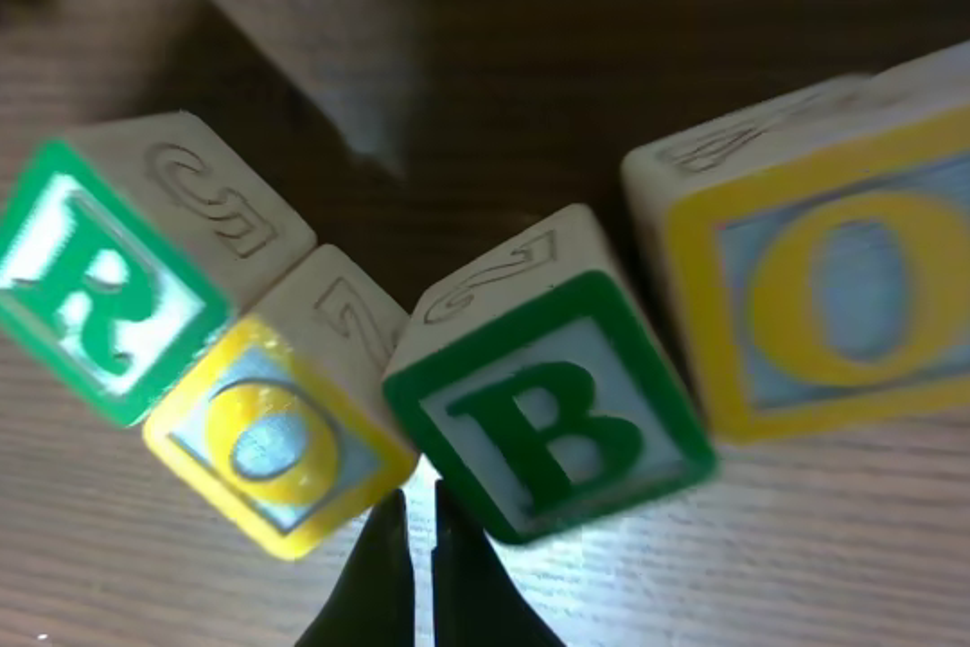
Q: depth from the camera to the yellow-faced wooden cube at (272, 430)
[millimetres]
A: 76 millimetres
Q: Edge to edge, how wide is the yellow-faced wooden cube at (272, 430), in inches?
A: 1.6 inches
